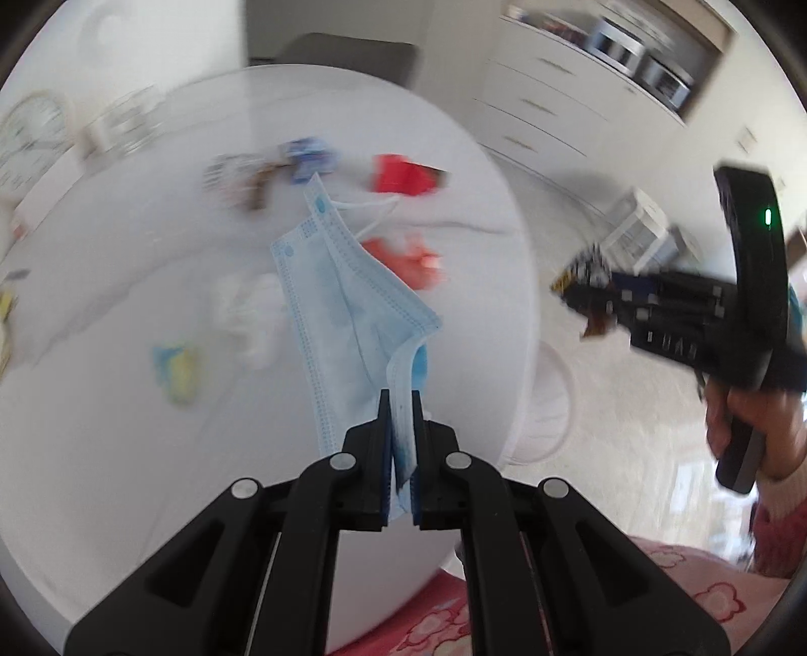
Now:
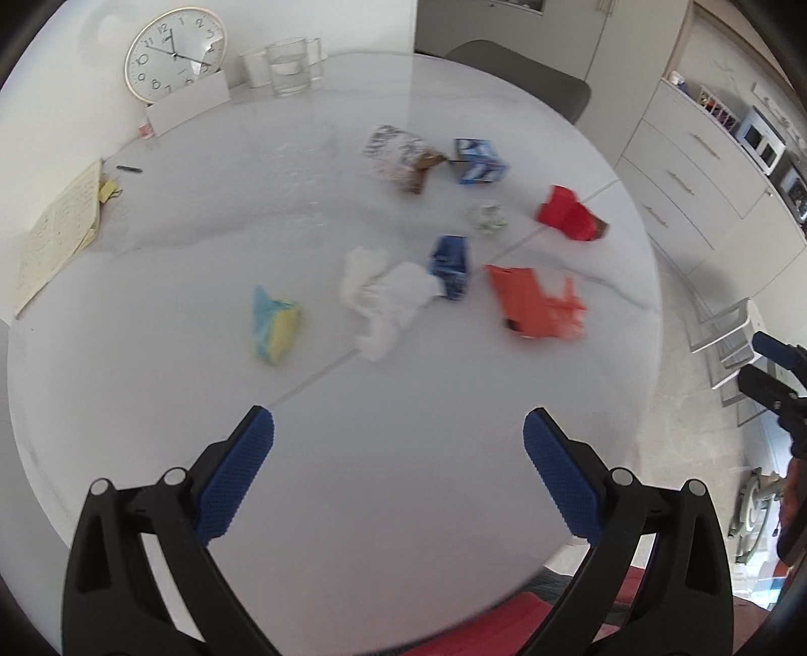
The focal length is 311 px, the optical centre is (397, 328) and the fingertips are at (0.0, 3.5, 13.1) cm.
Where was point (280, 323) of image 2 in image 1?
[181, 366]
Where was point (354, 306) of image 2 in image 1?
[230, 328]
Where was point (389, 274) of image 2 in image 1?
[255, 289]
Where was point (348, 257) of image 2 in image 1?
[216, 287]
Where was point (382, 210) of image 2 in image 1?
[235, 234]
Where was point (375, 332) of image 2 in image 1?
[254, 344]
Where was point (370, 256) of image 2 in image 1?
[233, 279]
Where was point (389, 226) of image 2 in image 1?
[245, 246]
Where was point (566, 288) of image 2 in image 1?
[411, 244]
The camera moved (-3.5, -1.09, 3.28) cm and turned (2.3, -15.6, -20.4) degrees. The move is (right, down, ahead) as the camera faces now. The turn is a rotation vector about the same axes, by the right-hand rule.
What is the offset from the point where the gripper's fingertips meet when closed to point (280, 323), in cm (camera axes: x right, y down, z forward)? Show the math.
Same point in image 1: (181, 366)
Lens distortion: too large to triangulate
Depth: about 23.6 cm
Right of the camera: about -9.3 cm
Down from the camera: about -0.4 cm
From the fingertips = (right, down, depth) - fingertips = (-9.3, -0.4, 23.6) - (0.0, 3.5, 13.1) = (-9.3, -3.9, 10.5) cm
Between the fingers? no
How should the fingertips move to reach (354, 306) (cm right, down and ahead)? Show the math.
Same point in image 1: (230, 328)
Lens distortion: too large to triangulate
Depth: about 24.5 cm
Right of the camera = (x - centre x) * depth / focal length = (354 - 397) * 24.5 / 311 = -3.4 cm
Down from the camera = (y - centre y) * depth / focal length = (306 - 328) * 24.5 / 311 = -1.7 cm
From the fingertips = (right, down, depth) - fingertips = (-3.4, -1.7, 24.5) - (0.0, 3.5, 13.1) = (-3.4, -5.2, 11.4) cm
Between the fingers? no
